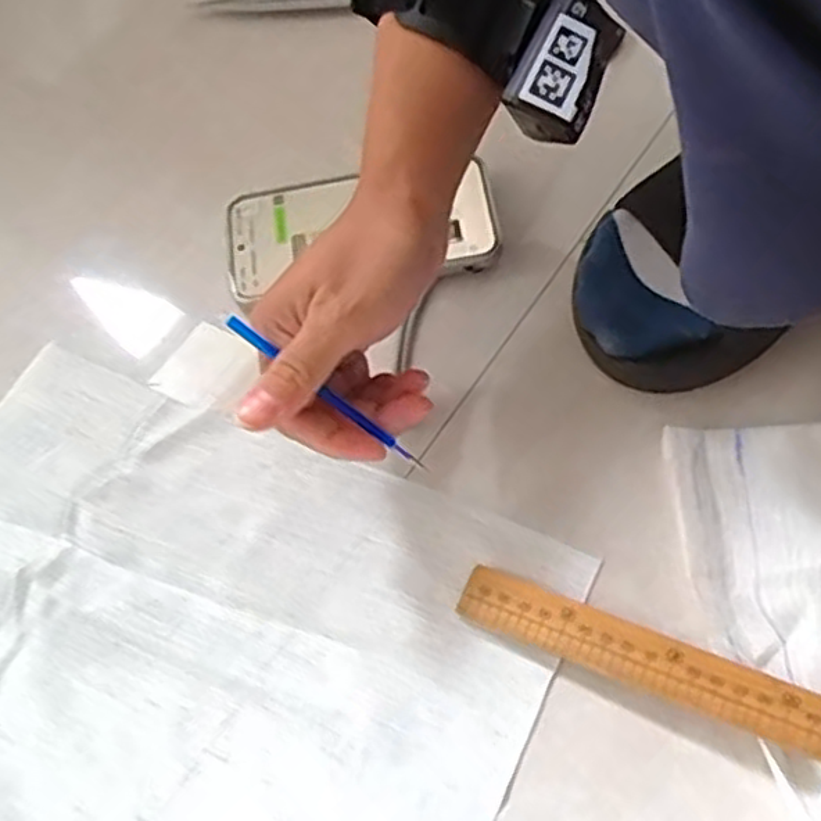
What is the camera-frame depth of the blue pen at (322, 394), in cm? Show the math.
Opposite edges: (226, 317), (422, 467)
Real size across the view ≈ 10.4 cm
Apparent size = √((422 - 226)² + (467 - 317)²) = 247 px
Focal length ≈ 850 px
Distance from the camera = focal length × real size / apparent size = 850 × 10.4 / 247 = 35.8 cm
